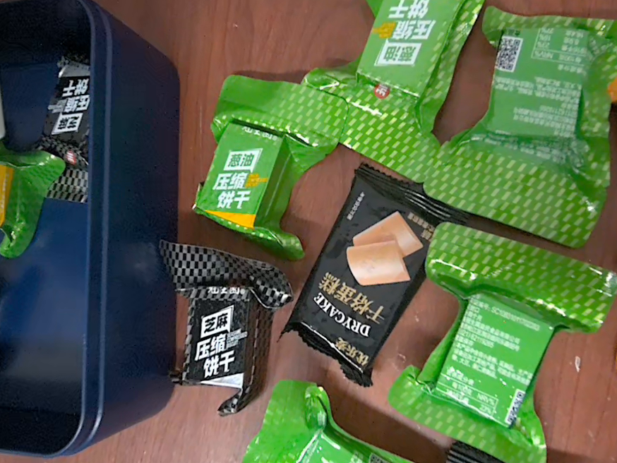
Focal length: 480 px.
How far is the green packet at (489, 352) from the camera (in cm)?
17.6
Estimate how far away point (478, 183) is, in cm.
19.7
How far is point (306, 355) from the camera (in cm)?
22.5
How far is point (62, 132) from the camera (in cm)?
24.0
